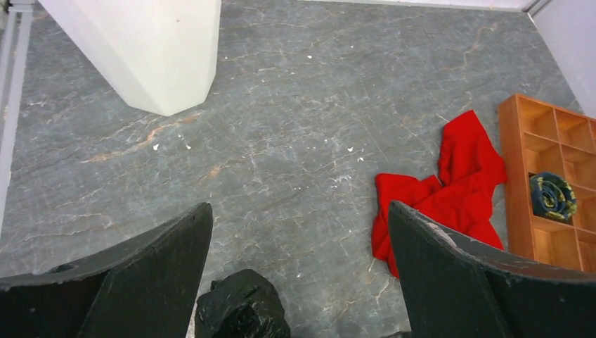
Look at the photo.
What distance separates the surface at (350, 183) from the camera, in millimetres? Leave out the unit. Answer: 506
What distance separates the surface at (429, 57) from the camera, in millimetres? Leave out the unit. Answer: 652
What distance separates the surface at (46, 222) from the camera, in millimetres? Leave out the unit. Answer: 394
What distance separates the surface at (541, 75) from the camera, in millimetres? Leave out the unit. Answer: 710
